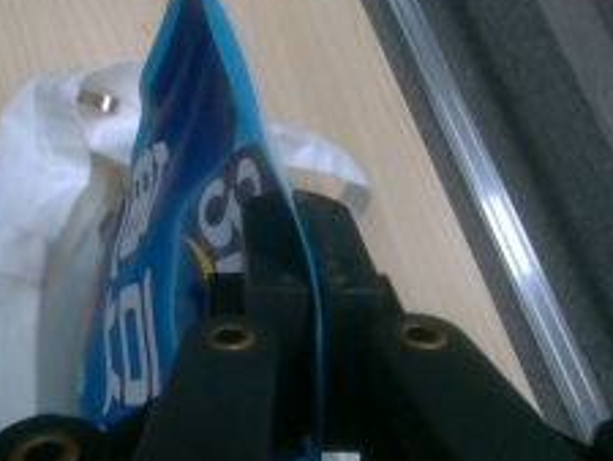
In this image, which is closer: the tote bag @ (x=23, y=268) or the metal rail @ (x=489, y=186)? The tote bag is the nearer one.
Am I right that pixel (x=249, y=28) is closer to the camera than pixel (x=380, y=361), or not? Reply YES or NO. NO
how much behind pixel (x=50, y=298) is pixel (x=598, y=405)
A rough figure will do. About 102 centimeters.
Identify the one closer to the camera: pixel (x=72, y=126) or pixel (x=410, y=167). That would be pixel (x=72, y=126).
Please report the distance between the lens and pixel (x=93, y=137). A rough figure will do. About 31 centimeters.
